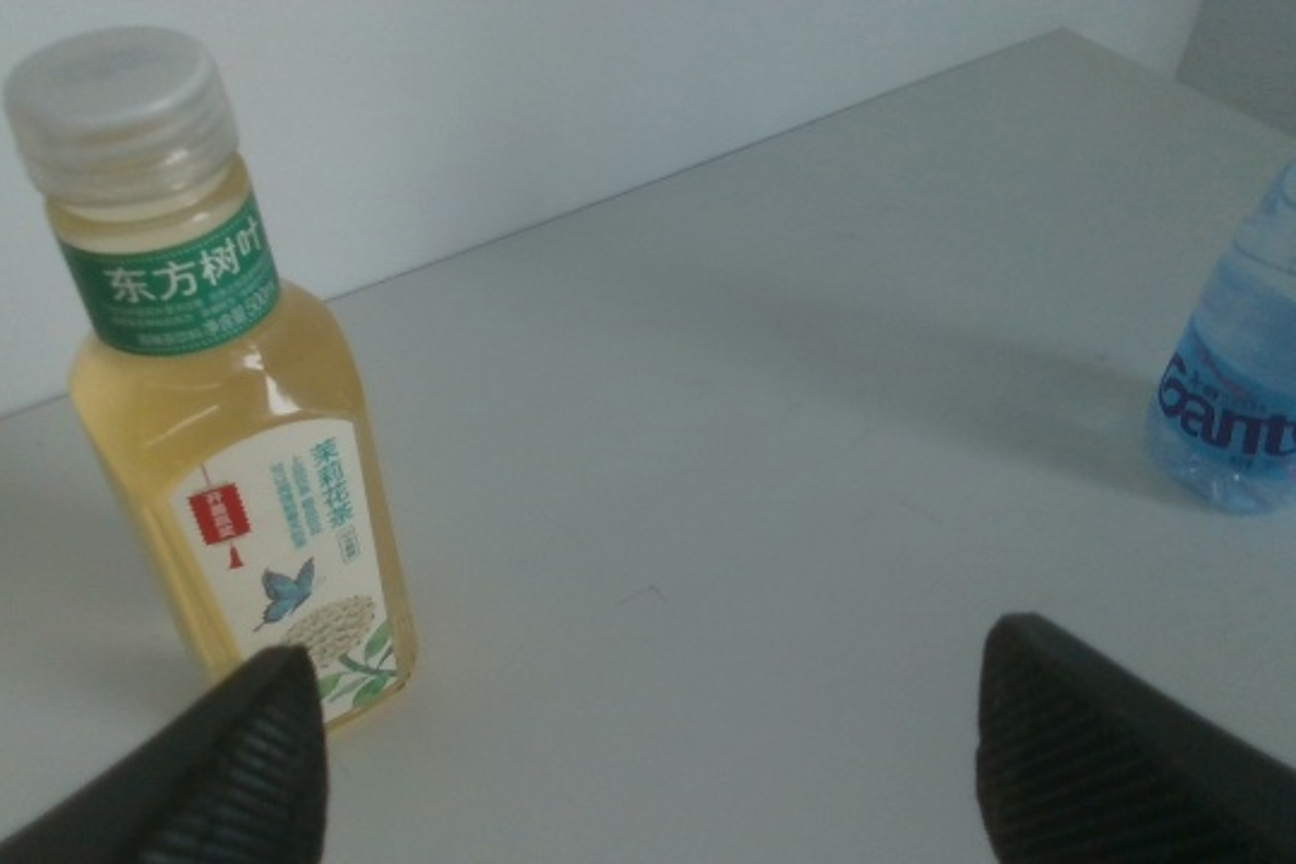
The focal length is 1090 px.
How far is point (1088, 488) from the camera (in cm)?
42.1
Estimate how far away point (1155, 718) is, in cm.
9.2
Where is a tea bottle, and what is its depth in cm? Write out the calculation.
Position in the image: (241, 411)
Edge pixels: (89, 436), (334, 319)
Apparent size = sqrt((334 - 89)^2 + (436 - 319)^2) = 272 px
Real size ≈ 6.1 cm
Depth = focal length * real size / apparent size = 1090 * 6.1 / 272 = 24.4 cm
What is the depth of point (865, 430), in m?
0.447
